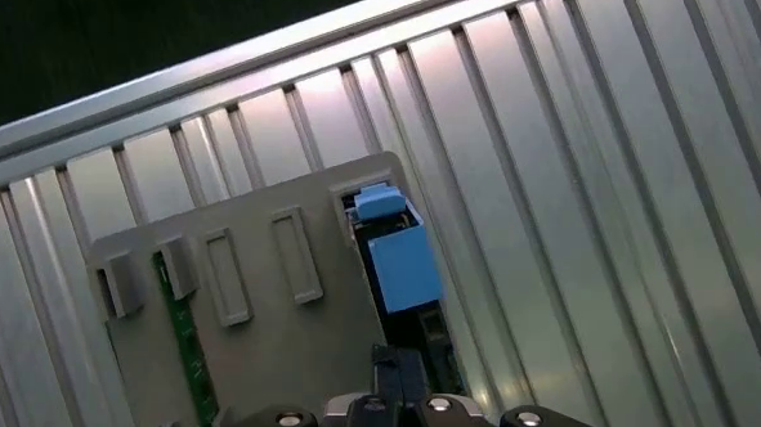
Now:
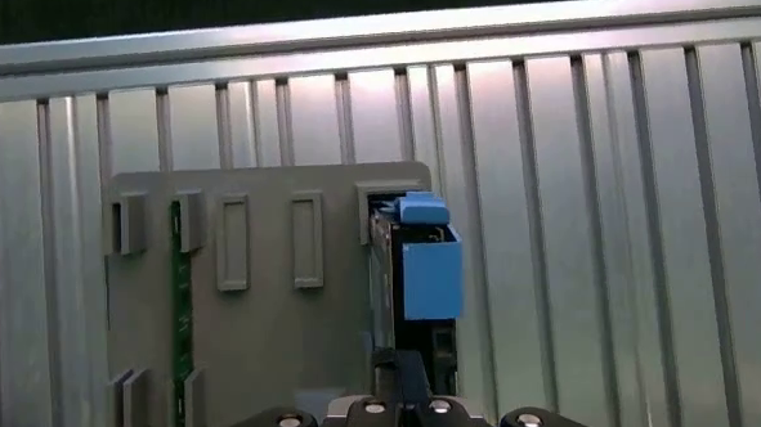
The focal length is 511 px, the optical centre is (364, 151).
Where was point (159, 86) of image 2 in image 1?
[114, 144]
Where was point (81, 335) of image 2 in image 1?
[102, 405]
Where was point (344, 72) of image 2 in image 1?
[291, 83]
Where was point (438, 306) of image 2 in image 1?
[417, 292]
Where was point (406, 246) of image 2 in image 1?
[371, 242]
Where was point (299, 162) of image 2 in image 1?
[270, 182]
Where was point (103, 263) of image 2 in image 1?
[105, 329]
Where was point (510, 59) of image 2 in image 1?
[449, 29]
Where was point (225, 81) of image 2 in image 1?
[178, 122]
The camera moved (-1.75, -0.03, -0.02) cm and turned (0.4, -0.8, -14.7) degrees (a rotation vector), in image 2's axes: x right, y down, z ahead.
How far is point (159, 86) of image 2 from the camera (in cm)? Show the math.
Match in image 1: (114, 144)
Lens distortion: small
With the camera's turn undone = (114, 144) rotated by (-0.4, 0.8, 14.7) degrees = (132, 86)
Parallax in x = 132 - 159 = -27 px
Pixels from centre = 132 - 364 = -232 px
Depth = (focal length · move right - pixels from centre · move ahead) / parallax = (511 · (-1.75) - (-232) · (-0.02)) / (-27) = (-894.25 - 4.64) / (-27) = -898.89 / (-27) = 33.3 cm
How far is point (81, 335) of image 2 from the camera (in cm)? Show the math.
Match in image 1: (102, 405)
Lens distortion: small
With the camera's turn undone = (102, 405) rotated by (-0.4, 0.8, 14.7) degrees = (54, 334)
Parallax in x = 54 - 81 = -27 px
Pixels from centre = 54 - 364 = -310 px
Depth = (focal length · move right - pixels from centre · move ahead) / parallax = (511 · (-1.75) - (-310) · (-0.02)) / (-27) = (-894.25 - 6.2) / (-27) = -900.45 / (-27) = 33.4 cm
